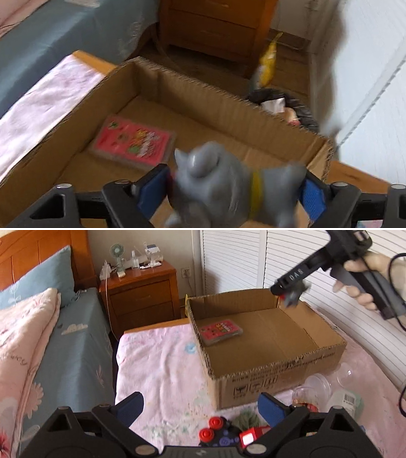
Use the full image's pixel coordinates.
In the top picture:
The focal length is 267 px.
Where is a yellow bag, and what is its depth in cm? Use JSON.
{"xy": [268, 64], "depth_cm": 90.4}
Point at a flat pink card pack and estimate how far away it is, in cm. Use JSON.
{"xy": [132, 142], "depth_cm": 27.6}
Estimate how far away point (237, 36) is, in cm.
108.1
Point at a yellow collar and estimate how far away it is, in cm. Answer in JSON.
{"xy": [256, 195], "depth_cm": 11.5}
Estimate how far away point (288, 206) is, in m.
0.112
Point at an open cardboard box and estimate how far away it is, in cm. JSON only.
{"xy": [206, 89], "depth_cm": 28.5}
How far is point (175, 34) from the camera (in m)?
1.142
